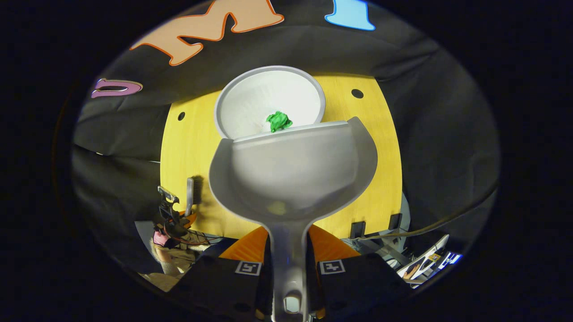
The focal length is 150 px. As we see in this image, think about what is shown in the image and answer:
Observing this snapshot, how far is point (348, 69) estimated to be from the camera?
1.421 feet

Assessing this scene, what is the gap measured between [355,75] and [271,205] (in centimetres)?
70.6

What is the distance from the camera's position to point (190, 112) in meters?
0.574

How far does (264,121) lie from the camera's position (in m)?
0.314

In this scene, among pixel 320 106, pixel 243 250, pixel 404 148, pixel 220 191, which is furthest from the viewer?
pixel 404 148

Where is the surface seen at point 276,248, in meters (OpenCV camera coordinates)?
(-0.008, 0.075, 0.094)

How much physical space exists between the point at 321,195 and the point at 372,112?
53.2cm

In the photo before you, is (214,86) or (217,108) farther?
(214,86)

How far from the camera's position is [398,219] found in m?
0.410

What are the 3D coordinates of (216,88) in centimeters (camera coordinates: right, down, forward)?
(-33.7, -41.1, 53.1)

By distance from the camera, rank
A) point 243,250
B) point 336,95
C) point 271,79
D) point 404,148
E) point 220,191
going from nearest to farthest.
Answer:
point 243,250
point 220,191
point 271,79
point 336,95
point 404,148

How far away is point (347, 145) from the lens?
0.163 m

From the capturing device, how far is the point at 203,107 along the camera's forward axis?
56.5 cm

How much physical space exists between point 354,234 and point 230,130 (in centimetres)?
54.3

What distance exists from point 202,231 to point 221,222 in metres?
0.142

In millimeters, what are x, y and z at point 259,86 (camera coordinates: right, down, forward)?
(-66, -214, 294)

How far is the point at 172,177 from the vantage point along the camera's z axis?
0.544 meters

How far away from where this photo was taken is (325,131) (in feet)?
0.577

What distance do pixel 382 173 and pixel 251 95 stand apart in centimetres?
52.1

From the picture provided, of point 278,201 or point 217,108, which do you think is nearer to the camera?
point 278,201

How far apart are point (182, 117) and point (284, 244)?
2.706 ft

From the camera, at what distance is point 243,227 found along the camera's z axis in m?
0.487

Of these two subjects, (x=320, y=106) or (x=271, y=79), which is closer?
(x=320, y=106)
